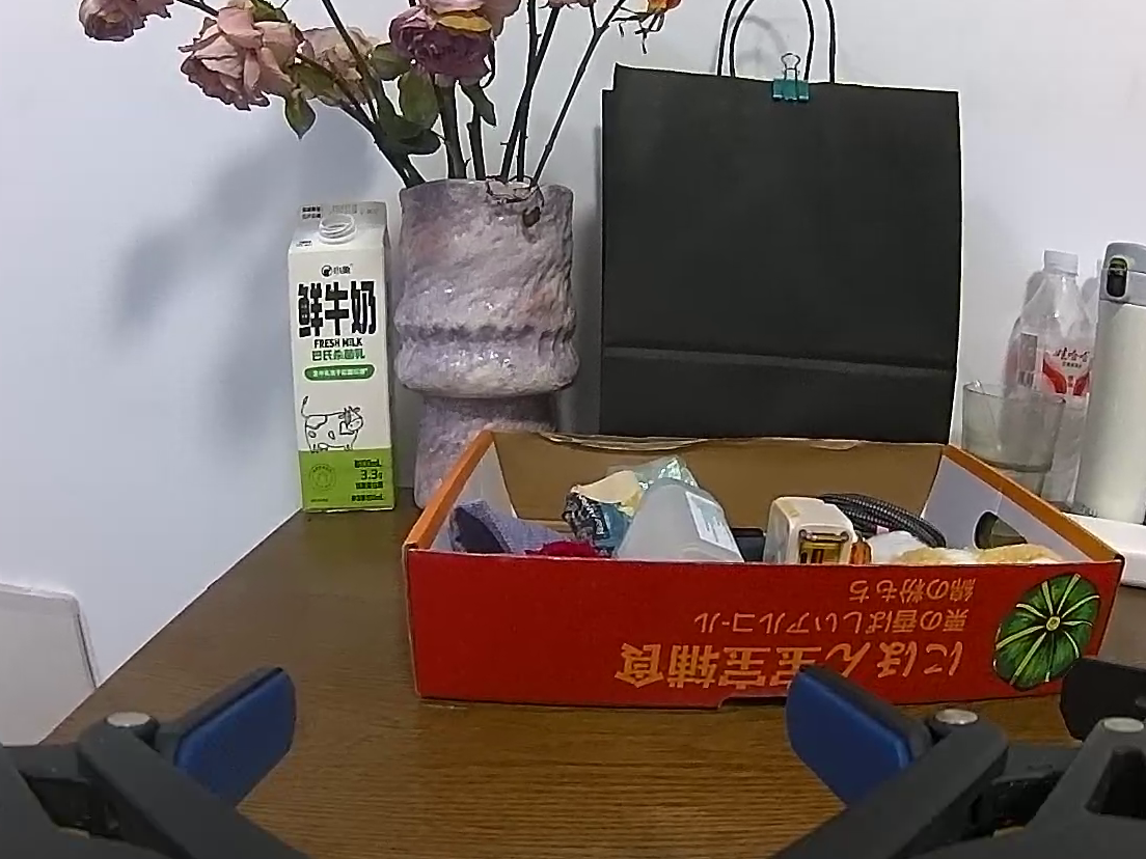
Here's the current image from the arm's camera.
1. Where would the milk carton at (340,357) land, bottom or top, once the image is given a quarter-turn clockwise?
top
2. If the robot was trying to centre the white charger plug, did its aim overshoot to the right?
no
